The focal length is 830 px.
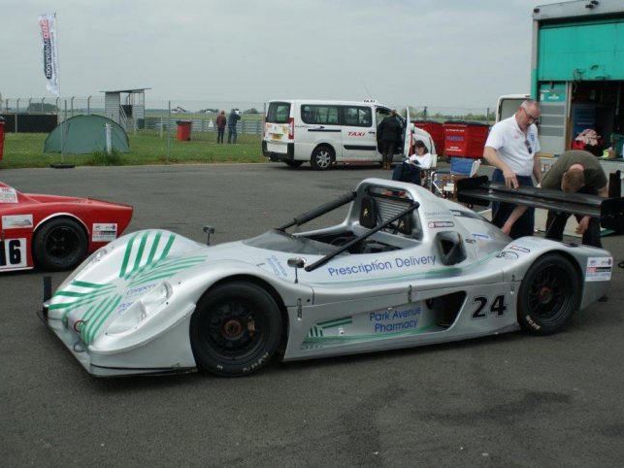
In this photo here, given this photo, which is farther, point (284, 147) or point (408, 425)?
point (284, 147)

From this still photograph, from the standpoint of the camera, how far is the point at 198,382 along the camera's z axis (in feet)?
16.9

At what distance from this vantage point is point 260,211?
1371 cm

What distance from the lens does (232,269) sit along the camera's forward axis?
516 cm

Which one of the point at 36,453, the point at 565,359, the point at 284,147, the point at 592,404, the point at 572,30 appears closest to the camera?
the point at 36,453

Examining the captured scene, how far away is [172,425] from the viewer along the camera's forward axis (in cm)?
449

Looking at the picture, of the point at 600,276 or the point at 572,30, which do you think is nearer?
the point at 600,276

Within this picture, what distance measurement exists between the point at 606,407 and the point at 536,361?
35.5 inches

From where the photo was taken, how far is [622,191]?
445 inches

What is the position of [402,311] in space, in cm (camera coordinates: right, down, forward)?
(62, 53, 573)

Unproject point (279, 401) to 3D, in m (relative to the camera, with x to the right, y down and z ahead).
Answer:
(-0.19, 0.98, 4.86)

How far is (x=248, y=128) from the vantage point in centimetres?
5371

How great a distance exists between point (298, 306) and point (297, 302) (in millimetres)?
26

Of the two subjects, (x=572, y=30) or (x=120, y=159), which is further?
(x=120, y=159)

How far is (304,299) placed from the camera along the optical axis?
17.5 feet

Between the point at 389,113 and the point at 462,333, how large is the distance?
61.0ft

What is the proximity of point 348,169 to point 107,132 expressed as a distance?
755 centimetres

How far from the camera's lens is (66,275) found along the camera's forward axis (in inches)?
333

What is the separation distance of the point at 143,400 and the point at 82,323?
2.84 ft

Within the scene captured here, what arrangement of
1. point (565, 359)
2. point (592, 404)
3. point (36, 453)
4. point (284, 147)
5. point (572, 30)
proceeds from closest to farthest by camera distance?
point (36, 453) → point (592, 404) → point (565, 359) → point (572, 30) → point (284, 147)

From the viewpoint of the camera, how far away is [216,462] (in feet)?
13.2

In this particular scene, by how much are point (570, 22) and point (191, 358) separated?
8.85 metres

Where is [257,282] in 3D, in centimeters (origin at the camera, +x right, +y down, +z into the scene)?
(-34, 30, 524)
